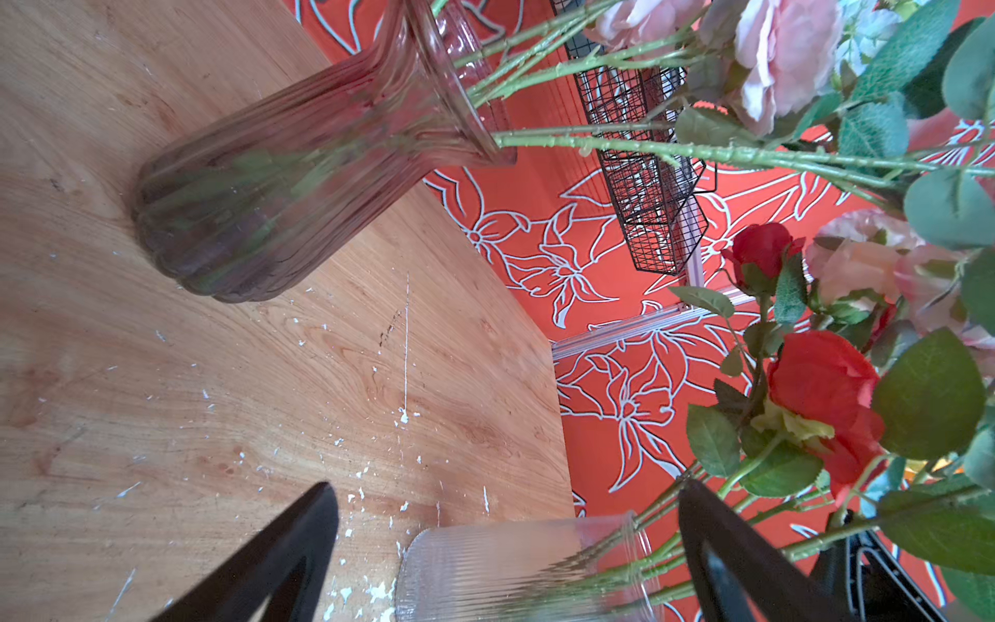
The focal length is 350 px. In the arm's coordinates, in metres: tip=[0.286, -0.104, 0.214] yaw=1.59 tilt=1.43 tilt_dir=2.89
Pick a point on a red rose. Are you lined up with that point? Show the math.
Red rose: pixel (824, 379)
Where the gripper would land if it went straight down: (106, 585)
Gap right in the image ≈ 0.173 m
Gap up in the image ≈ 0.093 m
Image right, in the arm's axes = (cos(yaw), sin(yaw)) = (cos(1.59), sin(1.59)) = (-0.019, 1.000)
Image up, in the arm's axes = (-sin(yaw), cos(yaw)) = (-1.000, -0.019)
Move = gap right * image right + gap up * image up = 0.173 * (-0.019, 1.000) + 0.093 * (-1.000, -0.019) = (-0.096, 0.171) m
New position = tip + move = (0.286, -0.104) + (-0.096, 0.171) = (0.190, 0.067) m
Length of the move = sqrt((-0.096)^2 + 0.171^2) = 0.196 m
Lined up (within 0.02 m)? 0.196 >= 0.02, so no
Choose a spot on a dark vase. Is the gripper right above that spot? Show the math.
Dark vase: pixel (260, 193)
Where the gripper would land if it went straight down: (106, 585)
Gap right in the image ≈ -0.069 m (as if seen from straight overhead; perspective puts the point's pixel right of the landing spot)
Gap up in the image ≈ 0.140 m
Image right, in the arm's axes = (cos(yaw), sin(yaw)) = (cos(1.59), sin(1.59)) = (-0.019, 1.000)
Image up, in the arm's axes = (-sin(yaw), cos(yaw)) = (-1.000, -0.019)
Move = gap right * image right + gap up * image up = -0.069 * (-0.019, 1.000) + 0.140 * (-1.000, -0.019) = (-0.139, -0.072) m
New position = tip + move = (0.286, -0.104) + (-0.139, -0.072) = (0.147, -0.176) m
Length of the move = sqrt((-0.139)^2 + (-0.072)^2) = 0.157 m
Lined up (within 0.02 m)? 0.157 >= 0.02, so no
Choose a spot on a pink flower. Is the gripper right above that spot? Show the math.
Pink flower: pixel (637, 22)
Where the gripper would land if it went straight down: (106, 585)
Gap right in the image ≈ -0.027 m (as if seen from straight overhead; perspective puts the point's pixel right of the landing spot)
Gap up in the image ≈ 0.209 m
Image right, in the arm's axes = (cos(yaw), sin(yaw)) = (cos(1.59), sin(1.59)) = (-0.019, 1.000)
Image up, in the arm's axes = (-sin(yaw), cos(yaw)) = (-1.000, -0.019)
Move = gap right * image right + gap up * image up = -0.027 * (-0.019, 1.000) + 0.209 * (-1.000, -0.019) = (-0.208, -0.031) m
New position = tip + move = (0.286, -0.104) + (-0.208, -0.031) = (0.078, -0.135) m
Length of the move = sqrt((-0.208)^2 + (-0.031)^2) = 0.210 m
Lined up (within 0.02 m)? 0.210 >= 0.02, so no
